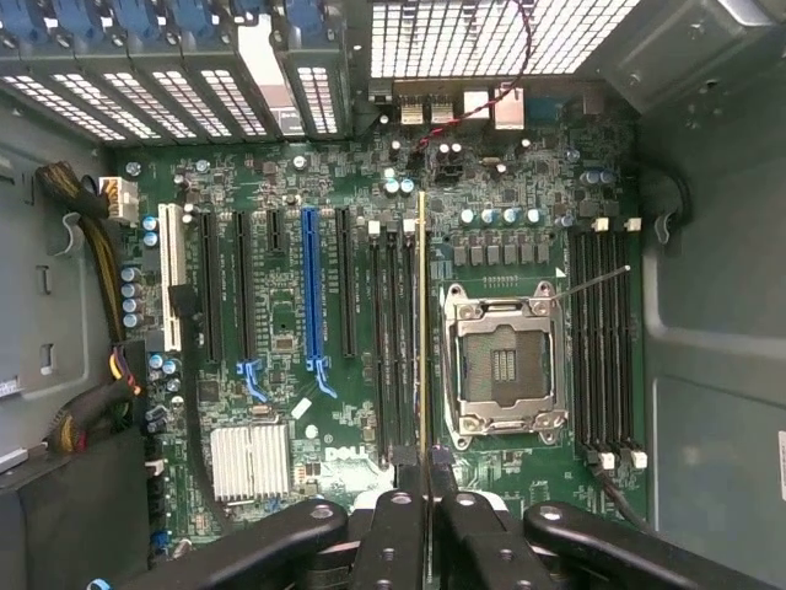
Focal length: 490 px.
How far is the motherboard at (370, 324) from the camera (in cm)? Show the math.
True size ≈ 30.9 cm
Edge pixels: (143, 339), (640, 307)
Size in pixels = √((640 − 143)² + (339 − 307)²) = 498 px
Depth = focal length × true size / size in pixels = 490 × 30.9 / 498 = 30.4 cm
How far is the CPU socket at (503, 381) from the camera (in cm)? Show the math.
True size ≈ 8.3 cm
Edge pixels: (501, 299), (505, 432)
Size in pixels = √((505 − 501)² + (432 − 299)²) = 133 px
Depth = focal length × true size / size in pixels = 490 × 8.3 / 133 = 30.6 cm
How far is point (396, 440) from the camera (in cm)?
29.8
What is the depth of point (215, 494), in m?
0.287
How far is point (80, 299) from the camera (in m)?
0.263
